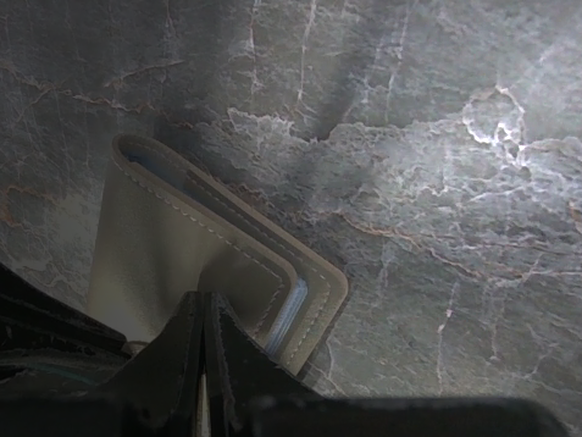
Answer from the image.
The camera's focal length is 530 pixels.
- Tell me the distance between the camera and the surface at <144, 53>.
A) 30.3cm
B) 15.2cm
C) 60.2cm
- B
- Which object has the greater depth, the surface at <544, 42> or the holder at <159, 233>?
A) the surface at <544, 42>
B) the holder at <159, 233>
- B
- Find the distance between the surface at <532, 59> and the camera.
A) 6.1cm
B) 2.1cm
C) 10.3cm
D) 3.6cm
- C
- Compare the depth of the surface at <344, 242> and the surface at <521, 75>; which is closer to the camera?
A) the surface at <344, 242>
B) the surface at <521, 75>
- B
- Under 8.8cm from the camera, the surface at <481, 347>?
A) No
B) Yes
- A
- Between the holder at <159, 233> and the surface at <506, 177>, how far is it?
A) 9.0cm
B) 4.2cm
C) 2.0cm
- A
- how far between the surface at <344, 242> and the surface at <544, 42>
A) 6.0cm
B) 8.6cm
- A
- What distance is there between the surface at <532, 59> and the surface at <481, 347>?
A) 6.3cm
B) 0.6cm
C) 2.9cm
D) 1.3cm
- A
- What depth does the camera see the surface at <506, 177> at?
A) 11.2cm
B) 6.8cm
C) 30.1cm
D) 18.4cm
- A
